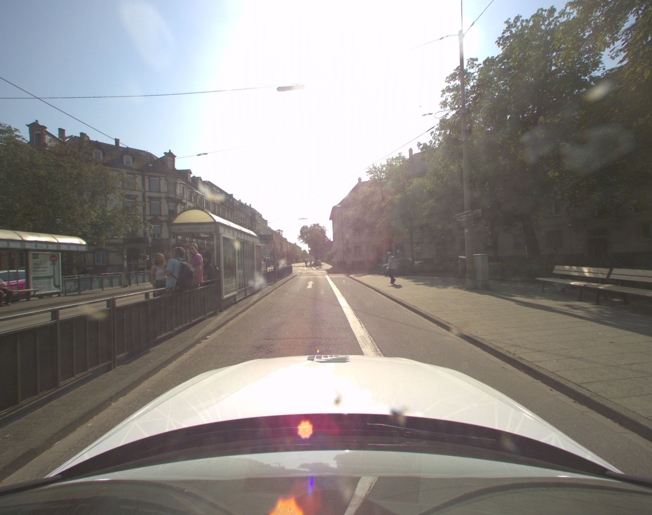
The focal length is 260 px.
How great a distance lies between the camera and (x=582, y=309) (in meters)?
5.93

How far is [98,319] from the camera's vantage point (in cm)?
738

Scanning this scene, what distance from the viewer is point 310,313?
292 inches

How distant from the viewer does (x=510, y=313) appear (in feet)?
19.9

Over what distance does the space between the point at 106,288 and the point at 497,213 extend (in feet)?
82.2

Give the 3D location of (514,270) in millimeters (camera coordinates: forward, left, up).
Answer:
(11408, -8372, -552)

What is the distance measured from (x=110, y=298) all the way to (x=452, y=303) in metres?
15.4

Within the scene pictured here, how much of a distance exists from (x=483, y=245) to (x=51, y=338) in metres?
37.4

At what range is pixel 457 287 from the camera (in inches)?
426

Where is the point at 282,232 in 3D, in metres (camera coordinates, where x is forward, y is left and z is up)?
(21.75, 3.70, 2.07)

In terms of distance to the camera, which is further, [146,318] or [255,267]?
[255,267]

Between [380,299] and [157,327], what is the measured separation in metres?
7.52

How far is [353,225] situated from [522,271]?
26.2 metres

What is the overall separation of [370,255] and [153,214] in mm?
34356

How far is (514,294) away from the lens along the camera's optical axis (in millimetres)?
8421

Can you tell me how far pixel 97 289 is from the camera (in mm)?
14526

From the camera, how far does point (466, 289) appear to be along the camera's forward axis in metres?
10.1

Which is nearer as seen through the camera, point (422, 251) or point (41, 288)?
point (41, 288)

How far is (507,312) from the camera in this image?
6260mm

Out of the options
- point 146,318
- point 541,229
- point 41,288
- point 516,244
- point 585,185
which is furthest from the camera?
point 516,244

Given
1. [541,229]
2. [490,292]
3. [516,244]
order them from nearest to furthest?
1. [490,292]
2. [541,229]
3. [516,244]

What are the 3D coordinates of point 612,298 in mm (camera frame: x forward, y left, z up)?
(6795, -7549, -1057)

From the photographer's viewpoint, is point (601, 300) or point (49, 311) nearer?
point (601, 300)
